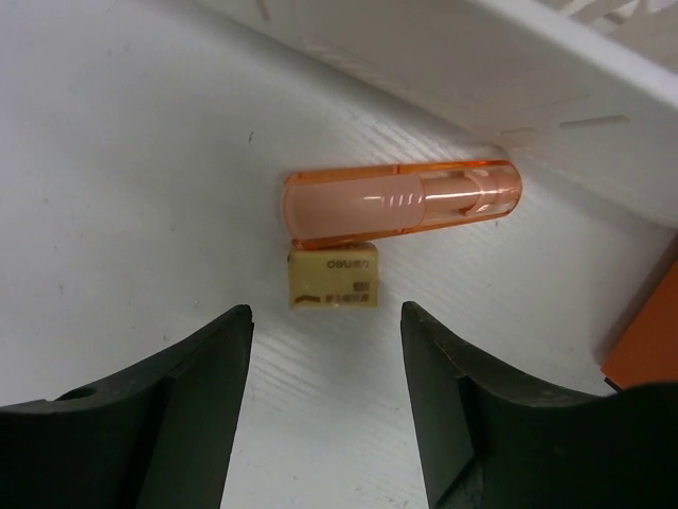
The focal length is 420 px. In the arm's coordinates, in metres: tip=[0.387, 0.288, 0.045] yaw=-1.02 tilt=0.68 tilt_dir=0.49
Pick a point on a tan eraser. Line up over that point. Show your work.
Tan eraser: pixel (334, 276)
Where the gripper would land: (326, 308)
Gap right in the image ≈ 0.003 m
Gap up in the image ≈ 0.012 m
Image right, in the arm's axes = (cos(yaw), sin(yaw)) = (cos(-1.02), sin(-1.02)) = (0.523, -0.852)
Image up, in the arm's axes = (-sin(yaw), cos(yaw)) = (0.852, 0.523)
Move = gap right × image right + gap up × image up = 0.003 × (0.523, -0.852) + 0.012 × (0.852, 0.523) = (0.012, 0.004) m
New position = tip + move = (0.387, 0.288) + (0.012, 0.004) = (0.399, 0.292) m
Distance to move = √(0.012² + 0.004²) = 0.013 m
Already lined up (within 0.02 m)? 0.013 < 0.02, so yes
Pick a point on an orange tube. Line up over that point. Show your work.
Orange tube: pixel (403, 199)
Where the gripper would land: (326, 308)
Gap right in the image ≈ 0.027 m
Gap up in the image ≈ 0.038 m
Image right, in the arm's axes = (cos(yaw), sin(yaw)) = (cos(-1.02), sin(-1.02)) = (0.523, -0.852)
Image up, in the arm's axes = (-sin(yaw), cos(yaw)) = (0.852, 0.523)
Move = gap right × image right + gap up × image up = 0.027 × (0.523, -0.852) + 0.038 × (0.852, 0.523) = (0.046, -0.003) m
New position = tip + move = (0.387, 0.288) + (0.046, -0.003) = (0.433, 0.285) m
Distance to move = √(0.046² + (-0.003)²) = 0.046 m
Already lined up (within 0.02 m)? 0.046 ≥ 0.02, so no
